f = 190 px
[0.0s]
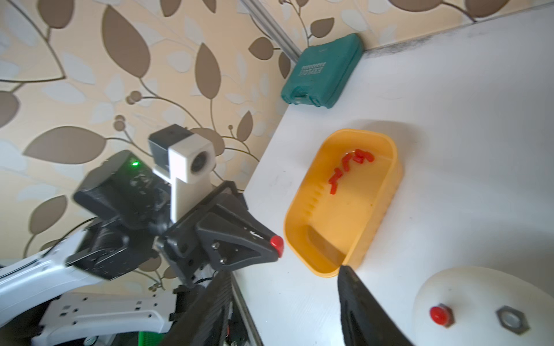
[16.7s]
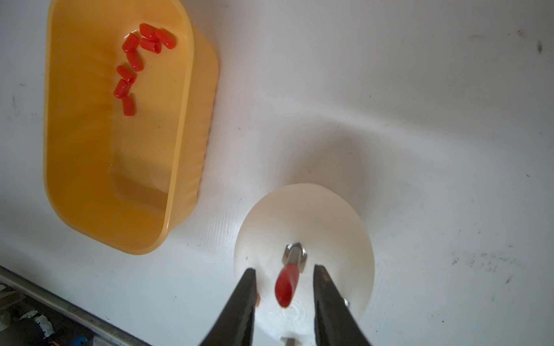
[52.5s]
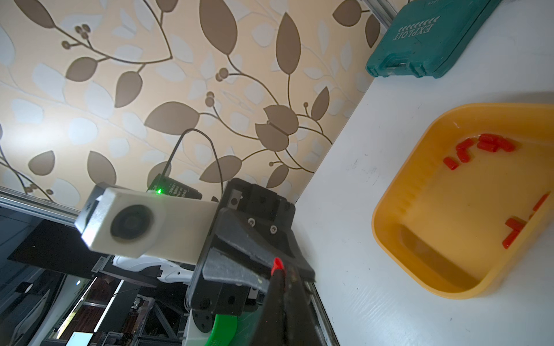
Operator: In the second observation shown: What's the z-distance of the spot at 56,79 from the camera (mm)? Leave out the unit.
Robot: 204
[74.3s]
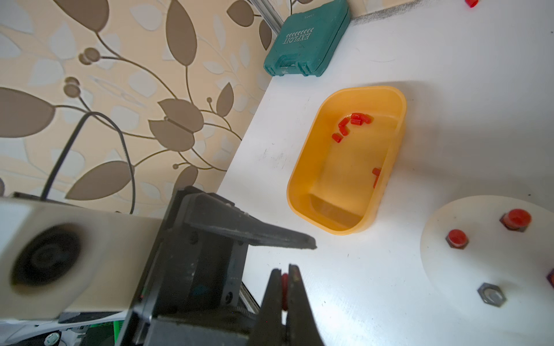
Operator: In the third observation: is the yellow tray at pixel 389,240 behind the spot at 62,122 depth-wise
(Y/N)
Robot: N.
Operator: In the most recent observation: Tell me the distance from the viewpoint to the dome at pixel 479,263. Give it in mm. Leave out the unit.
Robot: 157
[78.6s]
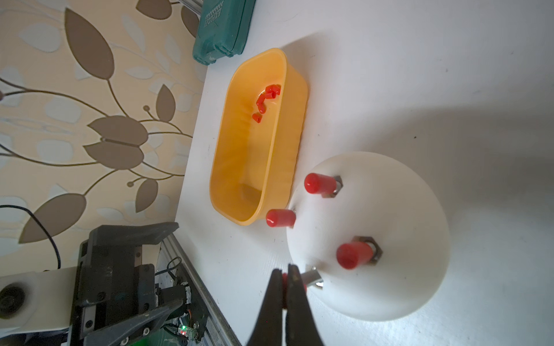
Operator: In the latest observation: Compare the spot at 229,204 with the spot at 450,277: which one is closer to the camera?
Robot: spot at 450,277
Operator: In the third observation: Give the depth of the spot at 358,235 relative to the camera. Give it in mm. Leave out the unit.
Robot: 434
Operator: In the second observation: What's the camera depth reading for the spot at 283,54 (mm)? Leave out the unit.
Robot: 215
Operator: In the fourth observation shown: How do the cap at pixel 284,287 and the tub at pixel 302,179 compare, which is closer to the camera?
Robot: cap
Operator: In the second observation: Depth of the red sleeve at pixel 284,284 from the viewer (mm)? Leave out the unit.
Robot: 89
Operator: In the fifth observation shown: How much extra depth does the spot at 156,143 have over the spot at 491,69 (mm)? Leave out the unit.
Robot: 489
